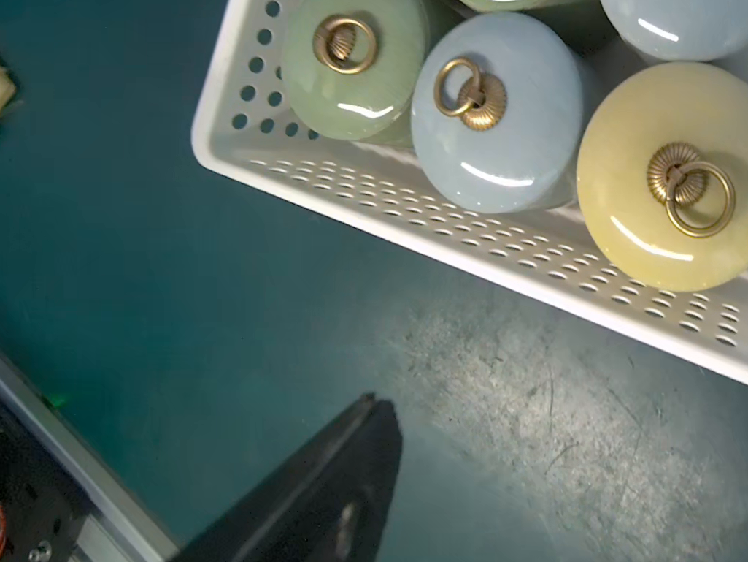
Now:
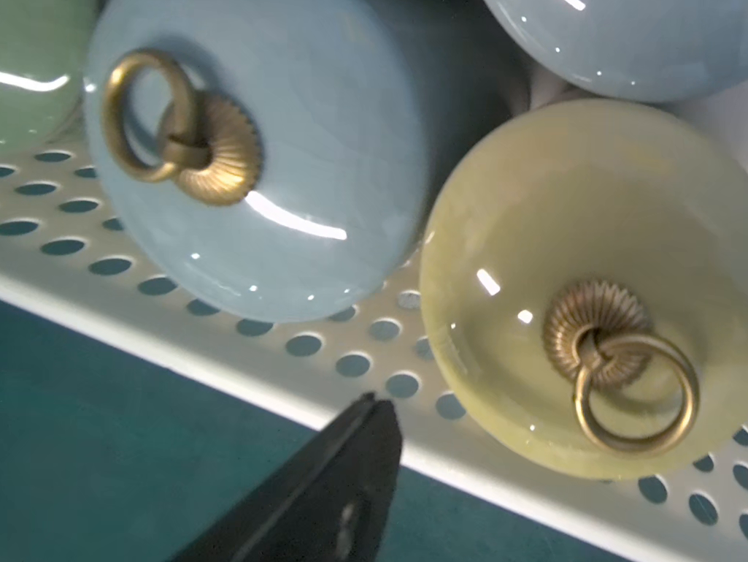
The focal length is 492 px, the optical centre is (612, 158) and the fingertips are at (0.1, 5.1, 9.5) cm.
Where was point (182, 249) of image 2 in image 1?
[459, 158]
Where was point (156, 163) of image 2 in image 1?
[455, 107]
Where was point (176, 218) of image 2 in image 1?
[458, 137]
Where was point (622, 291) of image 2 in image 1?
[689, 149]
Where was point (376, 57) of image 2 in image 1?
[561, 58]
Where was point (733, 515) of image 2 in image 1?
out of view
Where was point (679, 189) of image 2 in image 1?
[713, 97]
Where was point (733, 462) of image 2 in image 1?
out of view
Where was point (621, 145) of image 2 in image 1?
[683, 79]
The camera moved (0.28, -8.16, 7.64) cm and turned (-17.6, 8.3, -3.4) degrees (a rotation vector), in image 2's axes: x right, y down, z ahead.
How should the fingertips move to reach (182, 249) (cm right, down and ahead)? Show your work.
In image 1: (459, 158)
Lens distortion: small
Without the rotation = (459, 158) rotated by (17.6, -8.3, 3.4) degrees = (370, -16)
Disparity in y = -16 − 249 = -265 px
Pixels from centre = -16 − 158 = -174 px
Depth = (focal length × move down − pixels from centre × move ahead) ÷ disparity = (492 × (-8.16) − (-174) × 7.64) ÷ (-265) = (-4014.72 − (-1329.36)) ÷ (-265) = -2685.36 ÷ (-265) = 10.1 cm
Right of the camera = (x − centre x) × depth ÷ focal length = (182 − 612) × 10.1 ÷ 492 = -8.8 cm
Down from the camera = (y − centre y) × depth ÷ focal length = (249 − 158) × 10.1 ÷ 492 = 1.9 cm
From the fingertips = (right, down, depth) − fingertips = (-8.8, 1.9, 10.1) − (0.1, 5.1, 9.5) = (-8.9, -3.2, 0.6) cm
Would the fingertips close on that exact spot? no
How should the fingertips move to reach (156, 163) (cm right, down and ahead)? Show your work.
In image 1: (455, 107)
Lens distortion: small
Without the rotation = (455, 107) rotated by (17.6, -8.3, 3.4) degrees = (361, -79)
Disparity in y = -79 − 163 = -242 px
Pixels from centre = -79 − 158 = -237 px
Depth = (focal length × move down − pixels from centre × move ahead) ÷ disparity = (492 × (-8.16) − (-237) × 7.64) ÷ (-242) = (-4014.72 − (-1810.68)) ÷ (-242) = -2204.04 ÷ (-242) = 9.1 cm
Right of the camera = (x − centre x) × depth ÷ focal length = (156 − 612) × 9.1 ÷ 492 = -8.4 cm
Down from the camera = (y − centre y) × depth ÷ focal length = (163 − 158) × 9.1 ÷ 492 = 0.1 cm
From the fingertips = (right, down, depth) − fingertips = (-8.4, 0.1, 9.1) − (0.1, 5.1, 9.5) = (-8.5, -5.0, -0.4) cm
Would the fingertips close on that exact spot? no
